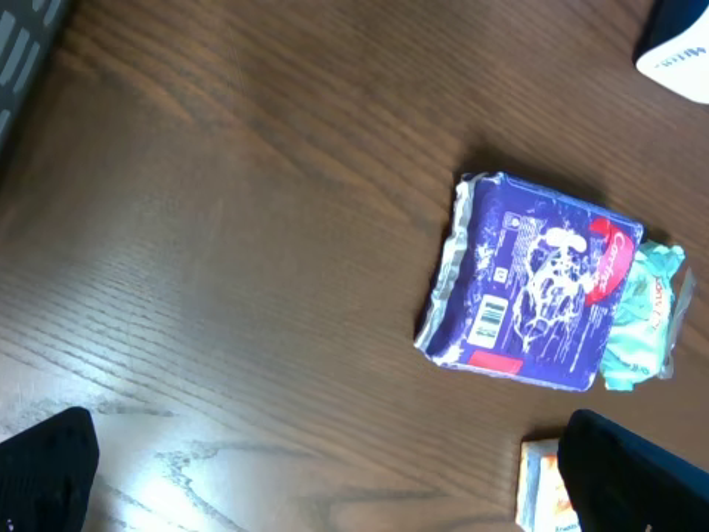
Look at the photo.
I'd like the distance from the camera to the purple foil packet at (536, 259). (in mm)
302 millimeters
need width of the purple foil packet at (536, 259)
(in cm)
12.1 centimeters
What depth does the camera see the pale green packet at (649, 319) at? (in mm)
349 millimeters
